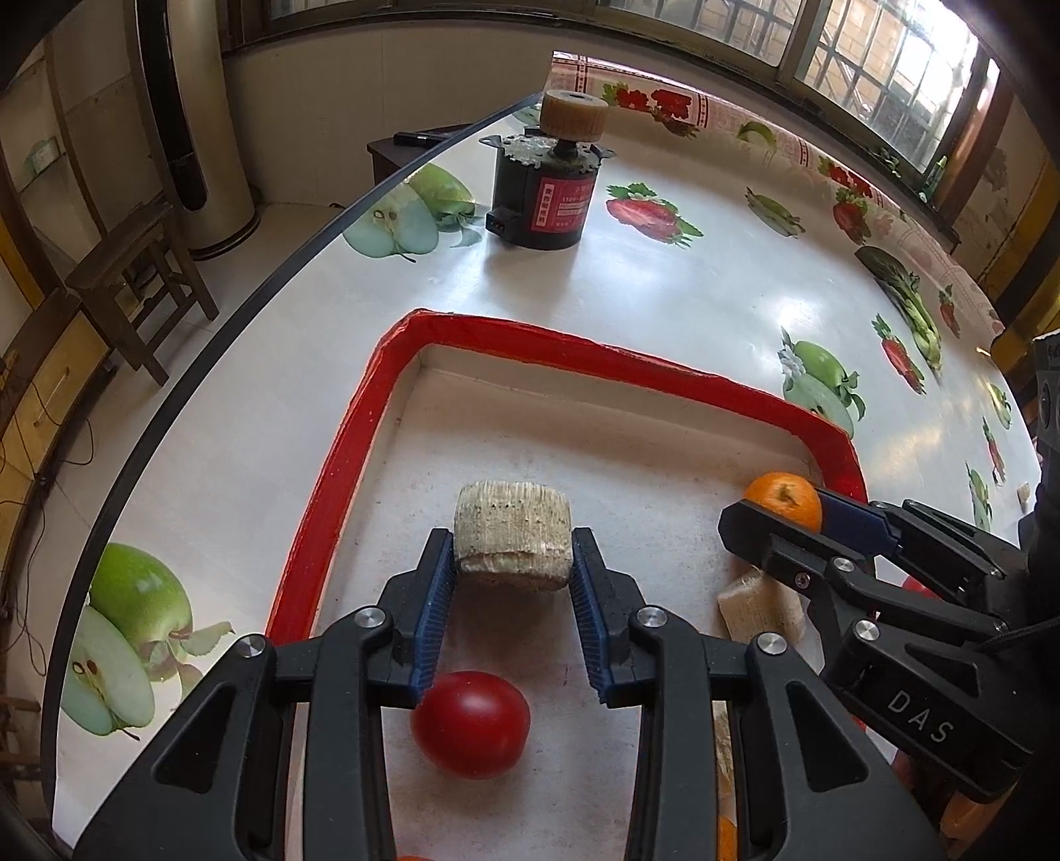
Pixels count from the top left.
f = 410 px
**Towing the black motor and the red tomato at (471, 722) away from the lens together, is the red tomato at (471, 722) the trailing one?**
yes

**Suppose a haze effect is added that grows stronger toward the top of the picture; which of the black motor or the pale ridged chunk looks hazier?**
the black motor

**Would a stick that only spans the distance from the camera to the pale ridged chunk be long enough to touch the black motor from the camera?**
no

